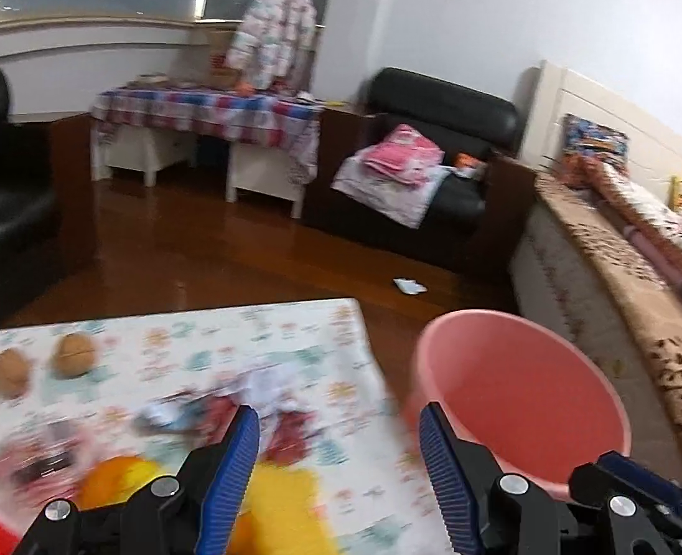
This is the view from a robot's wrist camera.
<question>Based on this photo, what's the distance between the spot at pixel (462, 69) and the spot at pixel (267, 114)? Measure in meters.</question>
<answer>It comes to 1.116 meters.</answer>
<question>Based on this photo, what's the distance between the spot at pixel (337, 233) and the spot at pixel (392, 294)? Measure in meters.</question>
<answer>It comes to 0.447 meters.</answer>
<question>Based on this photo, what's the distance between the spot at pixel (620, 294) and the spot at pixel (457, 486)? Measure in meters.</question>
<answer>It comes to 0.802 meters.</answer>
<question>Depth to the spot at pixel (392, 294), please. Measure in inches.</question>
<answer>The camera is 54.4 inches from the spot at pixel (392, 294).</answer>
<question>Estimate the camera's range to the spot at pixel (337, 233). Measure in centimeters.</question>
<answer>168.8 centimeters.</answer>
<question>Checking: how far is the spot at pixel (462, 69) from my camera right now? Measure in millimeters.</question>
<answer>It's roughly 1837 millimeters from the lens.</answer>
